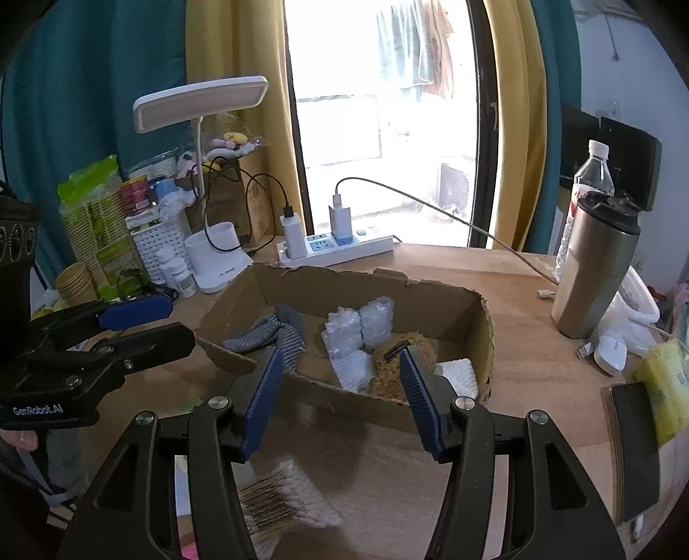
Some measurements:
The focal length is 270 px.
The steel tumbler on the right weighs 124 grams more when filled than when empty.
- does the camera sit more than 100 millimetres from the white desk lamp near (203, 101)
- Yes
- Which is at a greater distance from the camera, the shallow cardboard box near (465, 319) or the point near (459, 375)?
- The shallow cardboard box
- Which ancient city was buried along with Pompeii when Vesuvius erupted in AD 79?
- Herculaneum
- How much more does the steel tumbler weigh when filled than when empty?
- It weighs 124 grams more when filled.
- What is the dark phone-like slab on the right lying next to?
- A yellow item in clear plastic
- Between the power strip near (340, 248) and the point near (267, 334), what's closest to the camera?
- The point near (267, 334)
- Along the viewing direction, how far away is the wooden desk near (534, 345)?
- 239 millimetres
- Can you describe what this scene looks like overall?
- A wooden table stands in front of a bright window or glass door framed by yellow and teal curtains. An open cardboard box holding several soft items sits on the table, with a lamp, containers, bottles and cables around it. Black gripper arms with blue pads reach in from the near side and the left.
